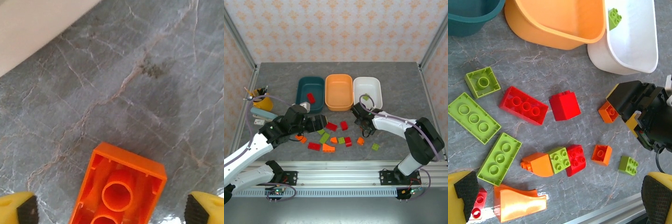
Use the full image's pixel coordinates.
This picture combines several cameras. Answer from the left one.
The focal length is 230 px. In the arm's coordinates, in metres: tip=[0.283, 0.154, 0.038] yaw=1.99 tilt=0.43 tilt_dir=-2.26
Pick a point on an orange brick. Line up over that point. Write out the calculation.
Orange brick: at (117, 208)
Going straight down, the gripper lands at: (112, 199)
Gap right in the picture ≈ 0.002 m
Gap up in the picture ≈ -0.003 m
Picture right, in the arm's axes = (cos(yaw), sin(yaw)) = (cos(1.99), sin(1.99)) = (-0.407, 0.913)
Picture up, in the arm's axes = (-sin(yaw), cos(yaw)) = (-0.913, -0.407)
Move = gap right × picture right + gap up × picture up = 0.002 × (-0.407, 0.913) + (-0.003) × (-0.913, -0.407) = (0.002, 0.003) m
Goal = tip + move = (0.283, 0.154) + (0.002, 0.003) = (0.285, 0.157) m
Length of the move = √(0.002² + 0.003²) = 0.004 m
Lined up before the move (within 0.02 m)? 0.004 < 0.02, so yes
